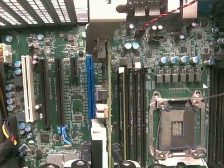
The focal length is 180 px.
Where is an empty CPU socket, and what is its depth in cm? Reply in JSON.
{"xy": [176, 131], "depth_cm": 24.5}
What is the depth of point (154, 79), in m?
0.239
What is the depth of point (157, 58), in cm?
23.6
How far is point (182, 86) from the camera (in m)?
0.239
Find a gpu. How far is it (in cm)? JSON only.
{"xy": [100, 161], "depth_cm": 12.4}
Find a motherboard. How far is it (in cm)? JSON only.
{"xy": [66, 44], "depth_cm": 23.6}
